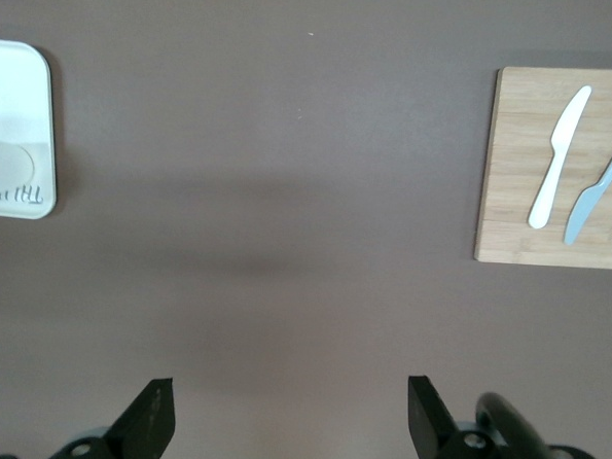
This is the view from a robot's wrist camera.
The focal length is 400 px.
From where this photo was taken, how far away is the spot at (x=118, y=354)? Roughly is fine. 59 centimetres.
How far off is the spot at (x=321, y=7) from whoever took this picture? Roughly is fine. 48 centimetres.
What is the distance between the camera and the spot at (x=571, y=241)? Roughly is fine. 49 centimetres.
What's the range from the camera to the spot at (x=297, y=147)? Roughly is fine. 51 centimetres.
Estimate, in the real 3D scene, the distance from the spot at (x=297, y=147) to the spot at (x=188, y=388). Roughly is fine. 39 centimetres.
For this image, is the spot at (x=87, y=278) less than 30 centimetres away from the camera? No.
